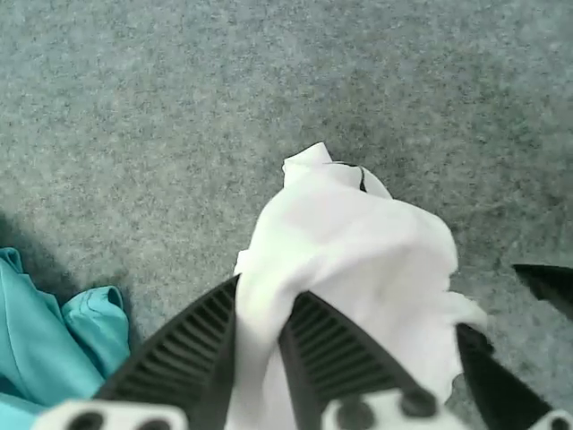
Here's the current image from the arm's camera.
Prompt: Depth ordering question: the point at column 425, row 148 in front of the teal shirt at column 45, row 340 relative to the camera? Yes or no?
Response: No.

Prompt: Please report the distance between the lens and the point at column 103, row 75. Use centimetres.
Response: Around 29 centimetres.

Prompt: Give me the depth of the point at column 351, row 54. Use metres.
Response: Around 0.29 metres.

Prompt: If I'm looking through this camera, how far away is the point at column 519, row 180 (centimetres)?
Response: Around 28 centimetres.

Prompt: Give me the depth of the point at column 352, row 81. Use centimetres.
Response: Around 29 centimetres.

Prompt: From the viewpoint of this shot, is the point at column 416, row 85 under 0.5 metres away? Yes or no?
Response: Yes.

